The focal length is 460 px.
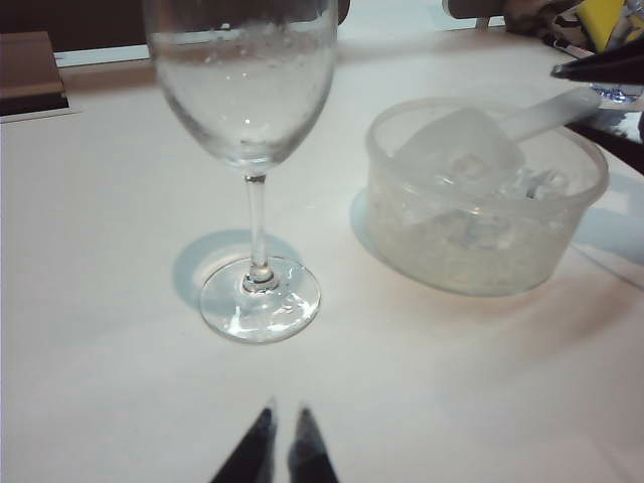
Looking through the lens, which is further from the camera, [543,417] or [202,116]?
[543,417]

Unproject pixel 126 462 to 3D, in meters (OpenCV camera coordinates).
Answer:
(-0.089, 0.096, 0.201)

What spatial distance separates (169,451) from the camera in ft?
0.68

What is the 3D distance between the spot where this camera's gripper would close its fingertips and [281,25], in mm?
140

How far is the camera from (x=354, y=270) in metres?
0.31

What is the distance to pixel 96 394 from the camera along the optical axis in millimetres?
226

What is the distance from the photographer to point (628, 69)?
10.46 inches

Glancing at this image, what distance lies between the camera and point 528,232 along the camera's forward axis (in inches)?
10.40

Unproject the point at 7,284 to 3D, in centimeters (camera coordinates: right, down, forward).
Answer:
(-19.8, 2.5, 28.0)

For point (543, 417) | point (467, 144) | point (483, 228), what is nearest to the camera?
point (543, 417)

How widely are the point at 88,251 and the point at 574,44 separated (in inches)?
30.90

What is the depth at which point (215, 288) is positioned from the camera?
0.28 m

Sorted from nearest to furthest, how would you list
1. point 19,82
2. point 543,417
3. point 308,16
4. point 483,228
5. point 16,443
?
point 308,16
point 16,443
point 543,417
point 483,228
point 19,82

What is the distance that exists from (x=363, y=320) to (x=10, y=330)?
0.20 meters

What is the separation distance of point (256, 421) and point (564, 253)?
0.23m

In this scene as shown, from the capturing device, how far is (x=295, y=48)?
176mm

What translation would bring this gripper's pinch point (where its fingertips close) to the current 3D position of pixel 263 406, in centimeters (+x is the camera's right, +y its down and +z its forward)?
(-2.4, 4.3, 13.1)

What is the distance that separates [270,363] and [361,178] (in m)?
0.21

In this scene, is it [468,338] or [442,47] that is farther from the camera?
[442,47]

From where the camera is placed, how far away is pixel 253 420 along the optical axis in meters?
0.22

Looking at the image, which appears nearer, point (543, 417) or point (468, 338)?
point (543, 417)

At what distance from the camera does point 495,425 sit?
0.23m

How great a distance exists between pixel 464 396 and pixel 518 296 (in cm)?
9.2

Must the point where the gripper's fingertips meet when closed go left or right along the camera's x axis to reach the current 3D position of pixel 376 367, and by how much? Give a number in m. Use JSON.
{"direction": "right", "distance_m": 0.034}

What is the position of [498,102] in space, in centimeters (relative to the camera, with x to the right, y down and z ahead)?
(20.8, -17.5, 57.0)

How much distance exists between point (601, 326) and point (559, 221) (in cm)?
7.3

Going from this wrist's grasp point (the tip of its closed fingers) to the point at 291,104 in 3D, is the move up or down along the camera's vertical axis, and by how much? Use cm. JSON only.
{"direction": "up", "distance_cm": 9.5}
